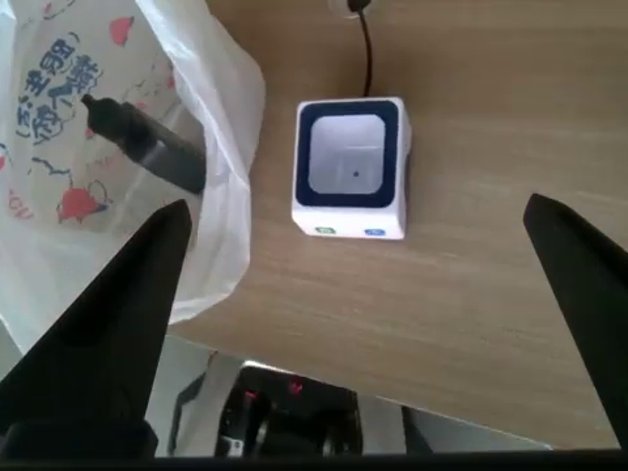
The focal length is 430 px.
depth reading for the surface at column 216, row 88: 0.361 metres.
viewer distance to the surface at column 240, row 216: 0.384 metres.
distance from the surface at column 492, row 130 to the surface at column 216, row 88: 0.249 metres.
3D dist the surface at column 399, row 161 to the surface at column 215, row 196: 0.174 metres.
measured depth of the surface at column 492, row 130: 0.390 metres.
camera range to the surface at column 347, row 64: 0.449 metres.
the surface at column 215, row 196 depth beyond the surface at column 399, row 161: 0.060 metres.
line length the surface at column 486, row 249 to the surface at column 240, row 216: 0.218 metres.
